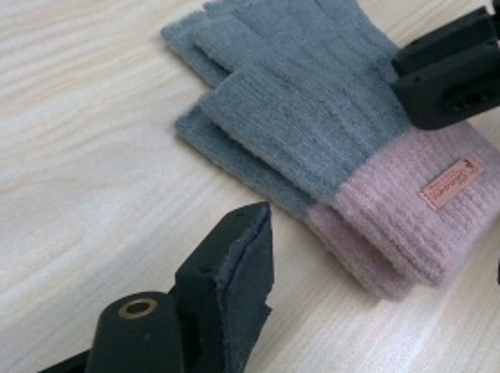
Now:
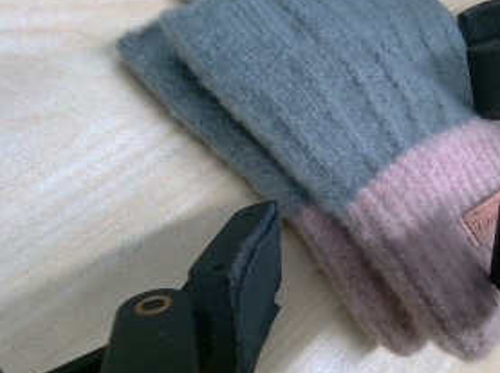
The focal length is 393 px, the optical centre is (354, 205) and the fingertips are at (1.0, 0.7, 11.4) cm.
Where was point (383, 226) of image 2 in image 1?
[360, 204]
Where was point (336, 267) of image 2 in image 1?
[338, 246]
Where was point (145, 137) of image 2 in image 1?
[200, 181]
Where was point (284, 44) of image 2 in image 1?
[278, 99]
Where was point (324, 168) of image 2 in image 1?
[317, 176]
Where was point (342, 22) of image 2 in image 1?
[316, 75]
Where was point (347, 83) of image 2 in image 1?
[325, 116]
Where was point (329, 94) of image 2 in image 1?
[313, 127]
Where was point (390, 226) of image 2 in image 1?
[364, 203]
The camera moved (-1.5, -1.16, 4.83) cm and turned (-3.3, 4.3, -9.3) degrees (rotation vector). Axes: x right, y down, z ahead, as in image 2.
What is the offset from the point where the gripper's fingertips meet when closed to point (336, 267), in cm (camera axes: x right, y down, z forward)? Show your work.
Same point in image 1: (338, 246)
Lens distortion: small
With the camera's turn undone = (338, 246) rotated by (3.3, -4.3, 9.3) degrees = (304, 218)
Shift in y = 218 − 267 = -49 px
Pixels from centre = 218 − 205 = 13 px
Depth = (focal length × move down − pixels from centre × move ahead) / shift = (393 × (-1.16) − 13 × 4.83) / (-49) = (-455.88 − 62.79) / (-49) = -518.67 / (-49) = 10.6 cm
Right of the camera = (x − centre x) × depth / focal length = (336 − 354) × 10.6 / 393 = -0.5 cm
Down from the camera = (y − centre y) × depth / focal length = (267 − 205) × 10.6 / 393 = 1.7 cm
Offset = (right, down, depth) − fingertips = (-0.5, 1.7, 10.6) − (1.0, 0.7, 11.4) = (-1.5, 1.0, -0.8) cm
Between the fingers? yes
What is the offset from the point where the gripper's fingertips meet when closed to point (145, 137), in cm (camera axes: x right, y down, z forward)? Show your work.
Same point in image 1: (200, 181)
Lens distortion: small
With the camera's turn undone = (200, 181) rotated by (3.3, -4.3, 9.3) degrees = (172, 129)
Shift in x = 172 − 145 = 27 px
Pixels from centre = 172 − 354 = -182 px
Depth = (focal length × move right − pixels from centre × move ahead) / shift = (393 × (-1.5) − (-182) × 4.83) / 27 = (-589.5 − (-879.06)) / 27 = 289.56 / 27 = 10.7 cm
Right of the camera = (x − centre x) × depth / focal length = (145 − 354) × 10.7 / 393 = -5.7 cm
Down from the camera = (y − centre y) × depth / focal length = (137 − 205) × 10.7 / 393 = -1.9 cm
Offset = (right, down, depth) − fingertips = (-5.7, -1.9, 10.7) − (1.0, 0.7, 11.4) = (-6.7, -2.6, -0.7) cm
Between the fingers? no
